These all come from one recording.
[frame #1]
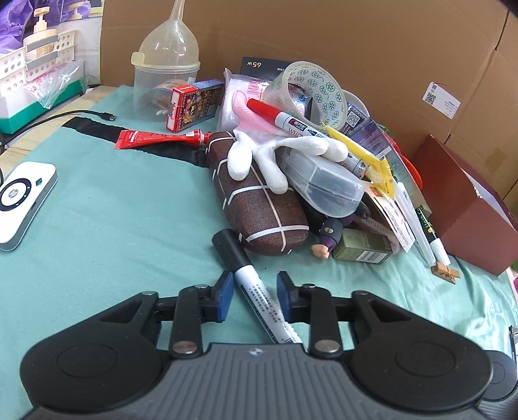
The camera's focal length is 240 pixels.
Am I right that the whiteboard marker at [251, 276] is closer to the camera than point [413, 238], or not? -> yep
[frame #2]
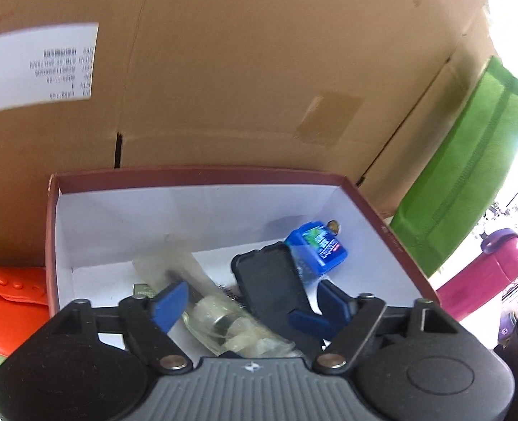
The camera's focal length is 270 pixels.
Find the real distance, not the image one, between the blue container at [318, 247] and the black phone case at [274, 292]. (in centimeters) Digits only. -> 7.0
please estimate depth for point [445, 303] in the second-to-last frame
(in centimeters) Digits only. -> 20.4
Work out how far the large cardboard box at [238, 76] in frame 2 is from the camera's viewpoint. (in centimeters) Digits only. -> 14.6
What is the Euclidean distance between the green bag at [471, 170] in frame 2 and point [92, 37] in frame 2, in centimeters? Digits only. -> 41.4
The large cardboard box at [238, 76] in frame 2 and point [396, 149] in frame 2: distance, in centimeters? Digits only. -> 29.1
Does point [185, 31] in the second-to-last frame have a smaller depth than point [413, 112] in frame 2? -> yep
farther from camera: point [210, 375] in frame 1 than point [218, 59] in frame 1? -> nope
